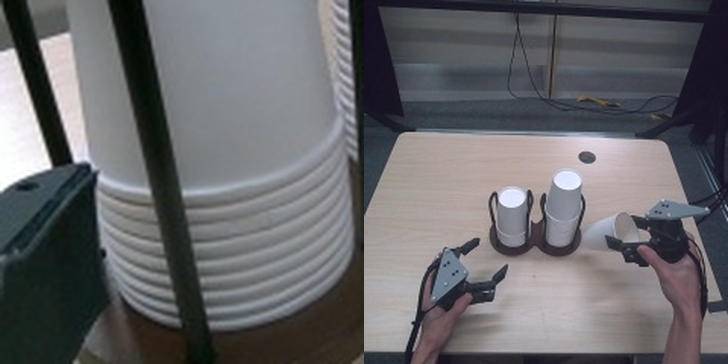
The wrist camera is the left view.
[request] So how far away from us is the holder at pixel (250, 347) in this picture?
[reply] 17.5 cm.
[request] So how far away from us is the spot at (347, 74) in this picture?
[reply] 23.6 cm.
[request] So how far away from us is the spot at (98, 128) in this picture?
[reply] 17.2 cm.
